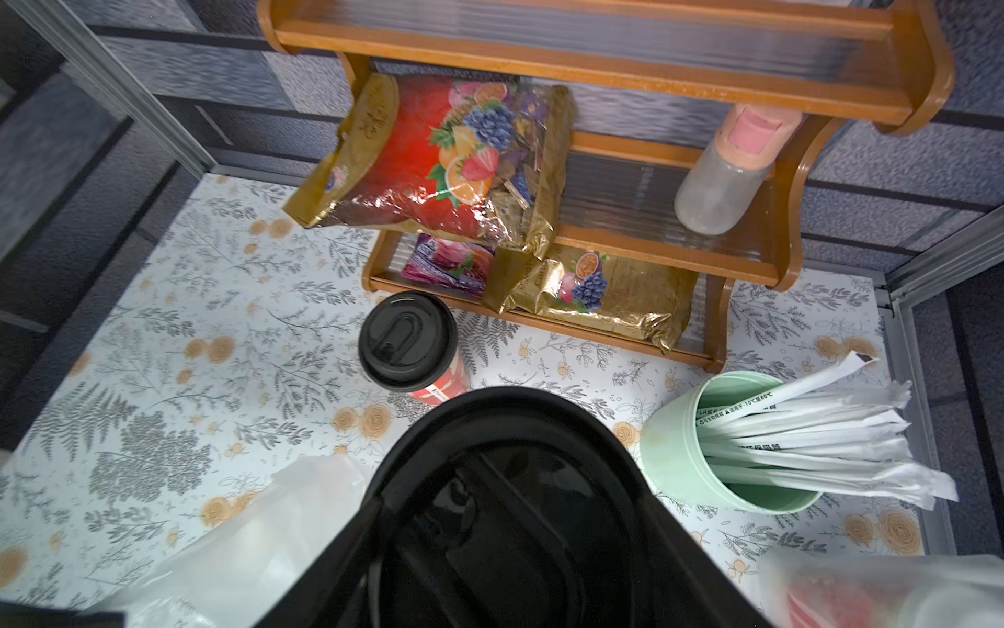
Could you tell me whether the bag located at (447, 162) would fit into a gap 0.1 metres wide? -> no
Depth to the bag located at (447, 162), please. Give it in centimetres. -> 33.3 centimetres
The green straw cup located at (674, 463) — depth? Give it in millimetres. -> 336 millimetres
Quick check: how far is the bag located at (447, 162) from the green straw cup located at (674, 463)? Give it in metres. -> 0.343 metres
